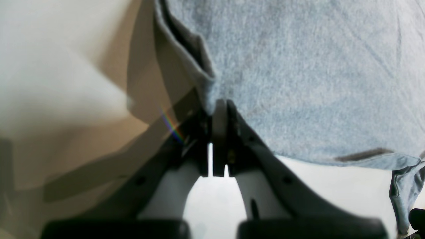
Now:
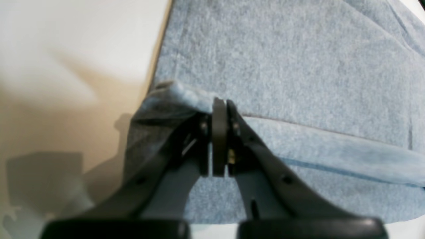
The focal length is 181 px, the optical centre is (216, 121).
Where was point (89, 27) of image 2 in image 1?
out of view
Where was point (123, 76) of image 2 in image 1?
out of view
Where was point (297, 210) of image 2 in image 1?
on the gripper
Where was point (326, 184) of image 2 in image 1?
[354, 77]
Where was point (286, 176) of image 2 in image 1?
on the gripper
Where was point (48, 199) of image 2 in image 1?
out of view
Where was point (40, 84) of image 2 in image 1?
out of view
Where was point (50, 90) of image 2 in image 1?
out of view
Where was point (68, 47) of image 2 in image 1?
out of view
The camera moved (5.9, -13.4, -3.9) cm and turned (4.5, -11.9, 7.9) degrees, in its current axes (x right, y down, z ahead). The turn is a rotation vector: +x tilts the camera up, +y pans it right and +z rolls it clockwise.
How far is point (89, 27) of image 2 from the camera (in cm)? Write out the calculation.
Same point in image 1: out of view, so can't triangulate
Estimated depth ≈ 14.5 cm
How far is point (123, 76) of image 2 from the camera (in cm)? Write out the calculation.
Same point in image 1: out of view, so can't triangulate
Estimated depth ≈ 15.3 cm
